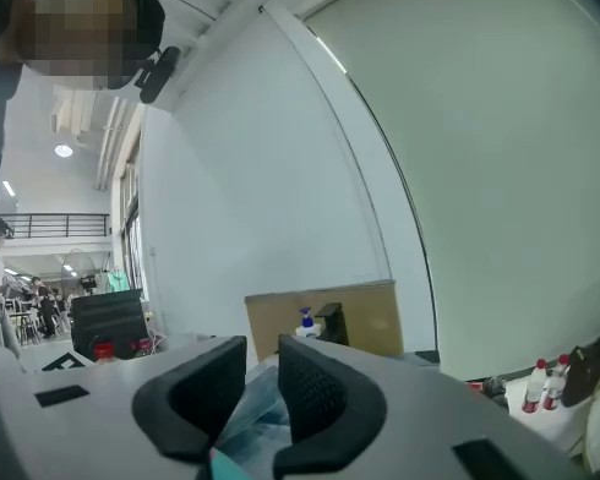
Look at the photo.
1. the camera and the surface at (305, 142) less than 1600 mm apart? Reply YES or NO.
YES
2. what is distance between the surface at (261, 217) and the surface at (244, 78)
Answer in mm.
roughly 846 mm
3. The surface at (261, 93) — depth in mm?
roughly 771 mm
